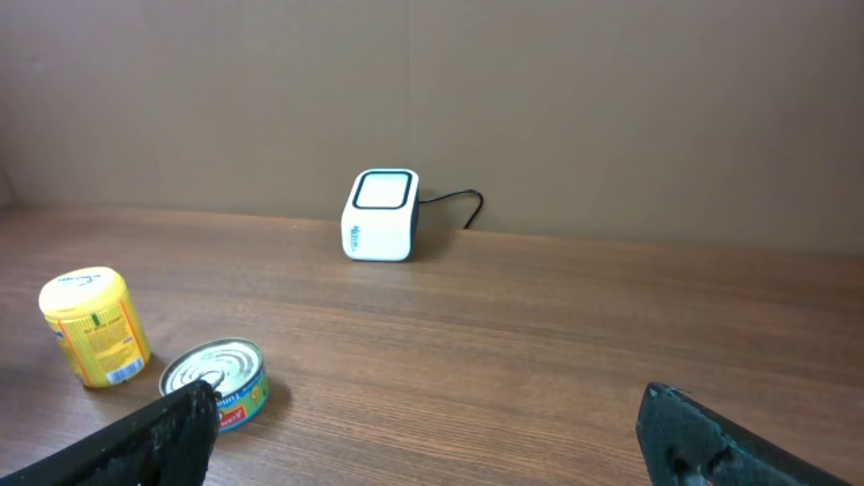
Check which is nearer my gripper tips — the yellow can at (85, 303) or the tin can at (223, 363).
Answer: Should be the tin can.
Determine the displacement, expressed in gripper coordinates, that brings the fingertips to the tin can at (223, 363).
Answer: In the end effector's own frame, reaching the tin can at (223, 363) takes a move of 16.1 cm to the left, 15.7 cm down and 19.7 cm forward.
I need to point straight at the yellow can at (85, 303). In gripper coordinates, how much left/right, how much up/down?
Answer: The gripper should go 26.7 cm to the left and 11.2 cm down.
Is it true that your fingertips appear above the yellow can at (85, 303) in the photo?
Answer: No.
